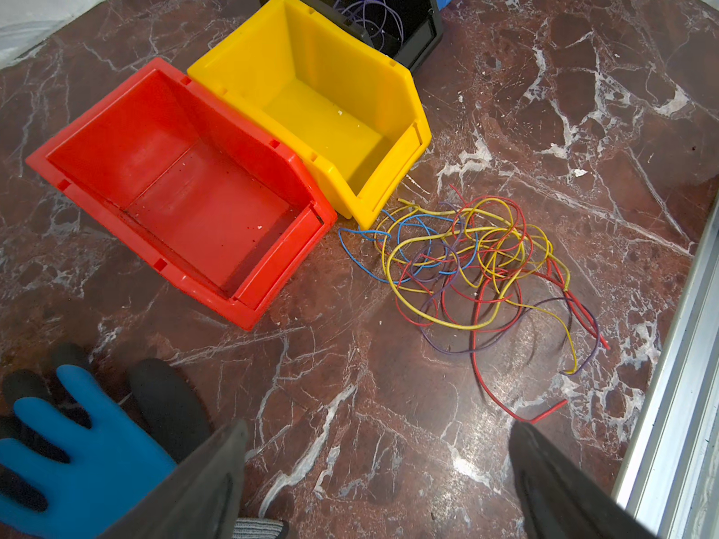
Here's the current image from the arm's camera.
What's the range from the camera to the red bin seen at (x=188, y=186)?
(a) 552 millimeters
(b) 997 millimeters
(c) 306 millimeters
c
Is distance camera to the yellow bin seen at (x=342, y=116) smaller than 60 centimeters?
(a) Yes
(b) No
a
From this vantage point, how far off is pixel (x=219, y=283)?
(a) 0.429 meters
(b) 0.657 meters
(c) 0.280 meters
c
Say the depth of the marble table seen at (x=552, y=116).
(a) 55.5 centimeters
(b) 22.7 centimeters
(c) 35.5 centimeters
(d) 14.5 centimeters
c
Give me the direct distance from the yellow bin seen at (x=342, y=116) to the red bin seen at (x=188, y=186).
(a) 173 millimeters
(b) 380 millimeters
a
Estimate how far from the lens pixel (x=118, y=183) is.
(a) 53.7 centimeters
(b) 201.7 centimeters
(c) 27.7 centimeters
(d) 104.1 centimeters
c
